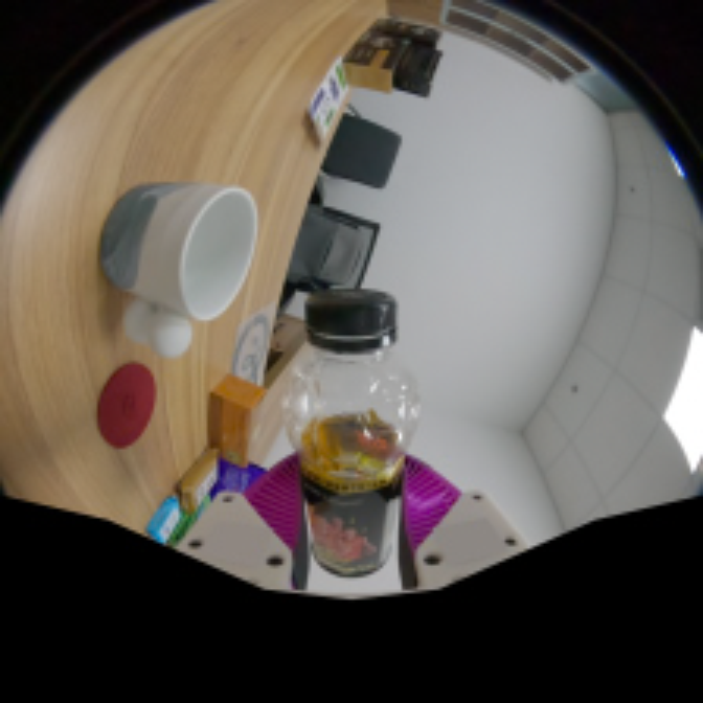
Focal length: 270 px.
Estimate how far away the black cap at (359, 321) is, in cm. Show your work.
Physical span ≈ 3.3 cm
Endpoints: (305, 321), (397, 321)
Span in pixels = 397 - 305 = 92 px
Distance from the camera = focal length · physical span / span in pixels = 270 · 3.3 / 92 = 9.7 cm
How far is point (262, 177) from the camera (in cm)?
30.2
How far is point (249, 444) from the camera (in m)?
0.431
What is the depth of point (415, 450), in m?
1.472
